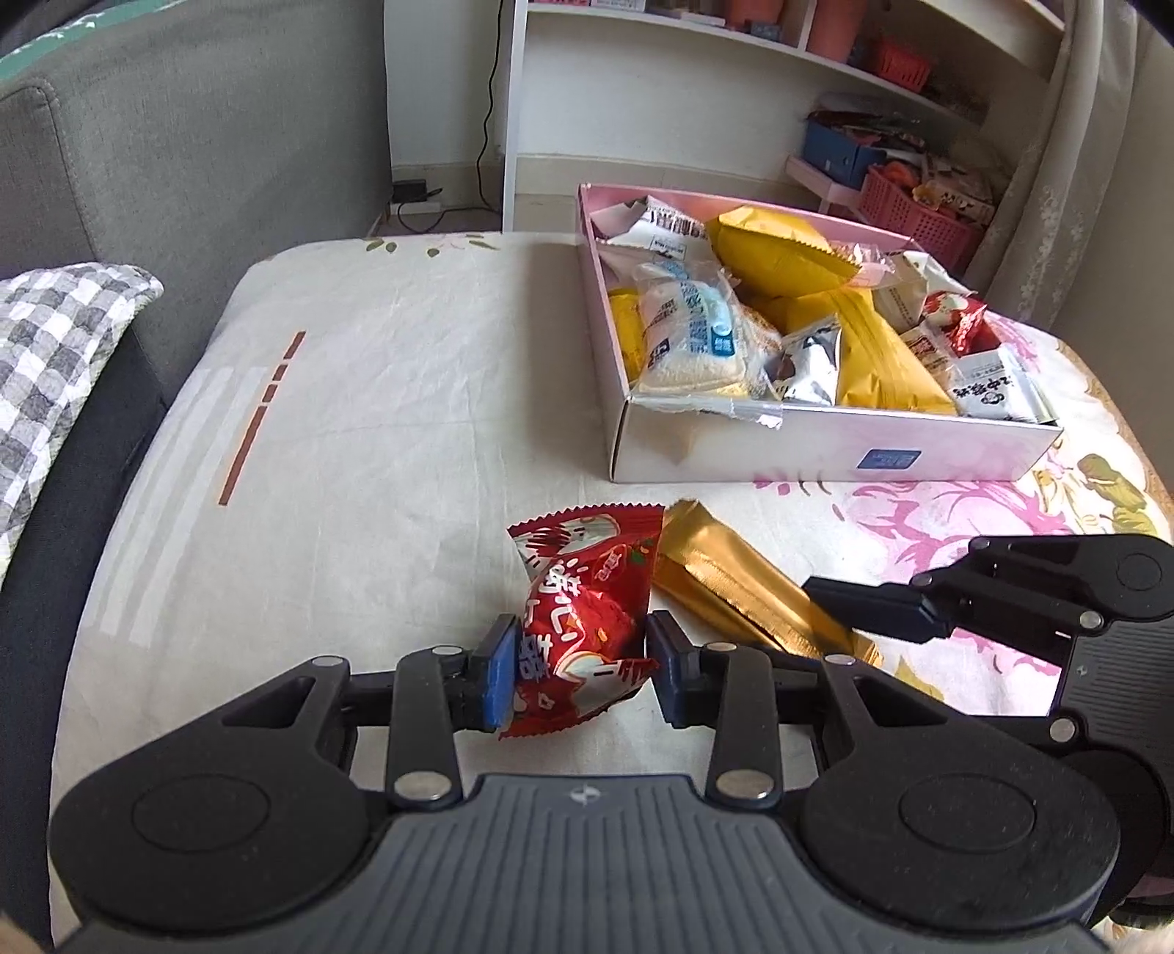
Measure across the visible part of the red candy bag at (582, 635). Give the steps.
Physical span ~ 6.0 cm
Opposite edges: (581, 721), (586, 506)
Span in pixels = sqrt((586 - 581)**2 + (721 - 506)**2) = 215 px
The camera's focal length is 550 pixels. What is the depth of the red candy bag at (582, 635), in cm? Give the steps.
Depth = focal length * physical span / span in pixels = 550 * 6.0 / 215 = 15.3 cm
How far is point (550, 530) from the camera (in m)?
0.158
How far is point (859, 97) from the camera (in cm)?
84.3
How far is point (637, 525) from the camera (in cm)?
15.1
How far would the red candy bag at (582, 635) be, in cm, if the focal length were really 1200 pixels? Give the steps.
Depth = focal length * physical span / span in pixels = 1200 * 6.0 / 215 = 33.5 cm
